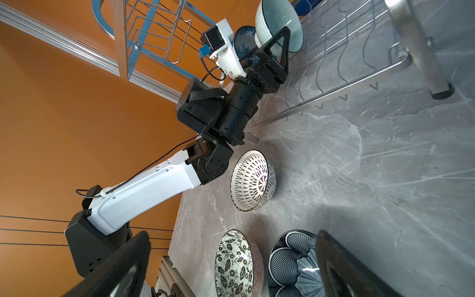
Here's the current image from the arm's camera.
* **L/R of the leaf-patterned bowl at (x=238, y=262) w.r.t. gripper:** right
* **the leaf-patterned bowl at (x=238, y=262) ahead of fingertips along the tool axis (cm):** 15
